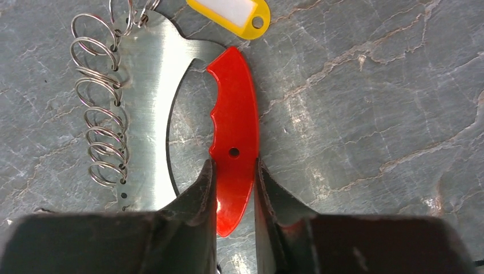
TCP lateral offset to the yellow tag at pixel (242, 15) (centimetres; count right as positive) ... 0.3
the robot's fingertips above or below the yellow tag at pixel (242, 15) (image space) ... below
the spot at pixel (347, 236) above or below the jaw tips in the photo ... below
